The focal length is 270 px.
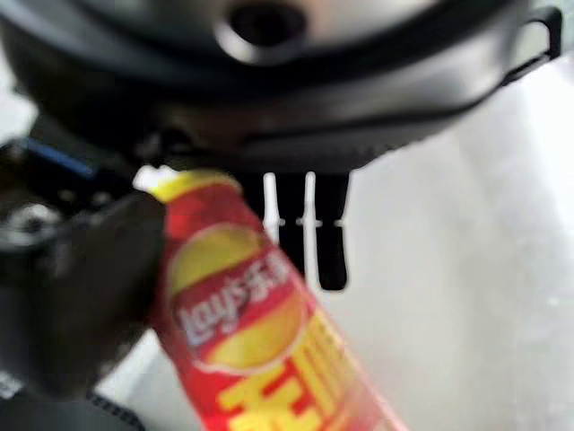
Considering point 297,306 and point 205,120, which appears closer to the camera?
point 205,120

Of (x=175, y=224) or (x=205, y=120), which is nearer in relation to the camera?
(x=205, y=120)

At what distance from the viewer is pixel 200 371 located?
0.240 feet

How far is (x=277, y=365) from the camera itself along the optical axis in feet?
0.245

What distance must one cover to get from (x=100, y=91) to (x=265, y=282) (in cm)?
5.8

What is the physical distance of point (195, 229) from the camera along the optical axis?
0.260 feet

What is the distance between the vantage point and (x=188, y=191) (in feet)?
0.274

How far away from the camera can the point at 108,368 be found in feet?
0.213

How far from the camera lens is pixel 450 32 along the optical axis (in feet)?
0.146

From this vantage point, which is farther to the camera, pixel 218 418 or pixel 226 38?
pixel 218 418

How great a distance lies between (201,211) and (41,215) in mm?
76

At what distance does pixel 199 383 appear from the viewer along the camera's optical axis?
73 millimetres

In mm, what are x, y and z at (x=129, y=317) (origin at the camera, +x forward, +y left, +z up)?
(68, 39, -23)

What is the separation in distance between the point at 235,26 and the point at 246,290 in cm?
6.0

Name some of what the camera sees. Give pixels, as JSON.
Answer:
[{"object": "can", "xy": [241, 313]}]

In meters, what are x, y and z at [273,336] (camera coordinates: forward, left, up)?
(0.075, 0.003, -0.031)

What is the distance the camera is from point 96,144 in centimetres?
5.8

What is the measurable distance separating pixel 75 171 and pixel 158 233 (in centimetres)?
8.1
